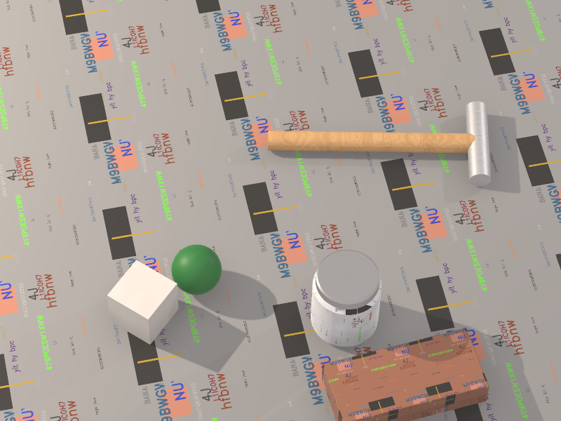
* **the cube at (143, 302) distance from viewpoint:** 2.4 metres
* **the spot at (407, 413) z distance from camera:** 2.4 metres
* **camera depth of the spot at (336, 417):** 2.4 metres
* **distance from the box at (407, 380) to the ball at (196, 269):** 0.3 metres
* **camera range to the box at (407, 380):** 2.4 metres
